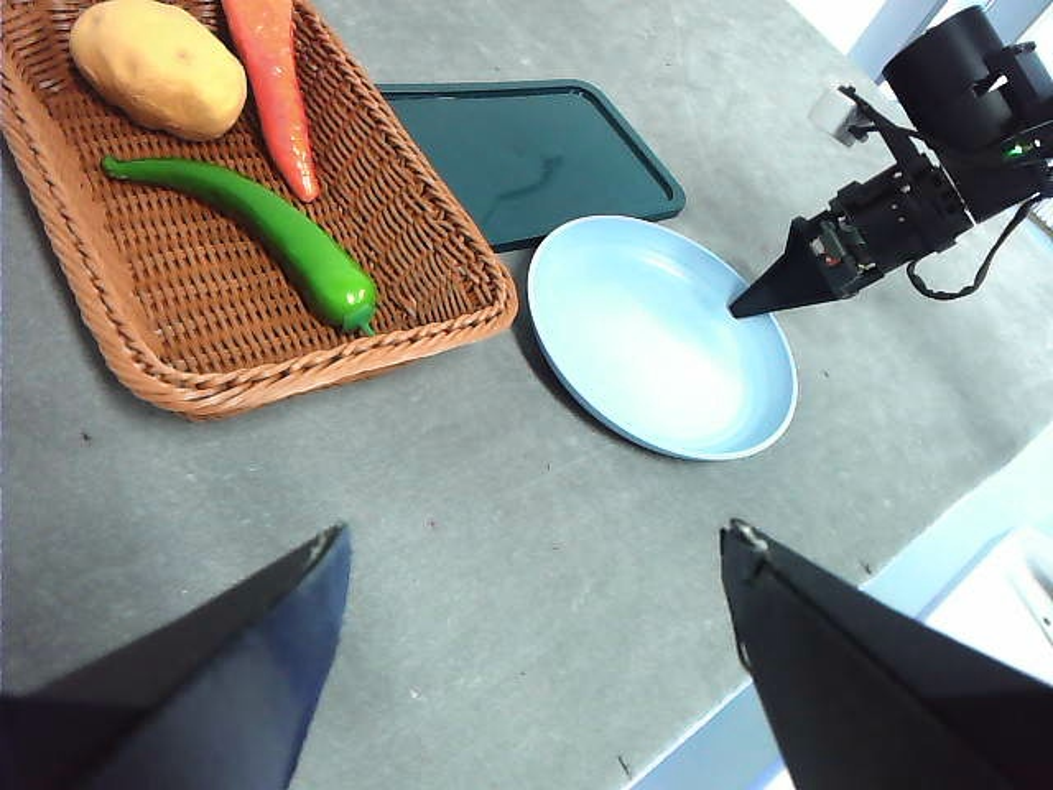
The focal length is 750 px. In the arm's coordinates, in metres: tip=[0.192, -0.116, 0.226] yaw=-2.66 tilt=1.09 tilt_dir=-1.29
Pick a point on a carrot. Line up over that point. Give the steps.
Carrot: at (272, 91)
Going straight down, the gripper lands: below the picture
Gap right in the picture ~ -0.105 m
Gap up in the picture ~ 0.354 m
Picture right, in the arm's axes = (cos(yaw), sin(yaw)) = (cos(-2.66), sin(-2.66)) = (-0.886, -0.463)
Picture up, in the arm's axes = (-sin(yaw), cos(yaw)) = (0.463, -0.886)
Move = gap right * picture right + gap up * picture up = -0.105 * (-0.886, -0.463) + 0.354 * (0.463, -0.886) = (0.257, -0.265) m
Goal = tip + move = (0.192, -0.116) + (0.257, -0.265) = (0.449, -0.381) m
Length of the move = sqrt(0.257**2 + (-0.265)**2) = 0.369 m
Lined up before moving (within 0.02 m)? 0.369 >= 0.02, so no
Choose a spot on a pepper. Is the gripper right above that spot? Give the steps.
Pepper: at (292, 234)
Going straight down, the gripper lands: below the picture
Gap right in the picture ~ -0.073 m
Gap up in the picture ~ 0.255 m
Picture right, in the arm's axes = (cos(yaw), sin(yaw)) = (cos(-2.66), sin(-2.66)) = (-0.886, -0.463)
Picture up, in the arm's axes = (-sin(yaw), cos(yaw)) = (0.463, -0.886)
Move = gap right * picture right + gap up * picture up = -0.073 * (-0.886, -0.463) + 0.255 * (0.463, -0.886) = (0.183, -0.192) m
Goal = tip + move = (0.192, -0.116) + (0.183, -0.192) = (0.375, -0.308) m
Length of the move = sqrt(0.183**2 + (-0.192)**2) = 0.265 m
Lined up (within 0.02 m)? 0.265 >= 0.02, so no
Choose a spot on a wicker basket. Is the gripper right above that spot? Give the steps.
Wicker basket: at (313, 354)
Going straight down, the gripper lands: below the picture
Gap right in the picture ~ -0.049 m
Gap up in the picture ~ 0.160 m
Picture right, in the arm's axes = (cos(yaw), sin(yaw)) = (cos(-2.66), sin(-2.66)) = (-0.886, -0.463)
Picture up, in the arm's axes = (-sin(yaw), cos(yaw)) = (0.463, -0.886)
Move = gap right * picture right + gap up * picture up = -0.049 * (-0.886, -0.463) + 0.160 * (0.463, -0.886) = (0.117, -0.119) m
Goal = tip + move = (0.192, -0.116) + (0.117, -0.119) = (0.309, -0.235) m
Length of the move = sqrt(0.117**2 + (-0.119)**2) = 0.167 m
Lined up (within 0.02 m)? 0.167 >= 0.02, so no
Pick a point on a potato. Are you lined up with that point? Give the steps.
Potato: at (157, 66)
Going straight down, the gripper lands: below the picture
Gap right in the picture ~ -0.157 m
Gap up in the picture ~ 0.320 m
Picture right, in the arm's axes = (cos(yaw), sin(yaw)) = (cos(-2.66), sin(-2.66)) = (-0.886, -0.463)
Picture up, in the arm's axes = (-sin(yaw), cos(yaw)) = (0.463, -0.886)
Move = gap right * picture right + gap up * picture up = -0.157 * (-0.886, -0.463) + 0.320 * (0.463, -0.886) = (0.287, -0.211) m
Goal = tip + move = (0.192, -0.116) + (0.287, -0.211) = (0.479, -0.327) m
Length of the move = sqrt(0.287**2 + (-0.211)**2) = 0.356 m
Lined up (within 0.02 m)? 0.356 >= 0.02, so no
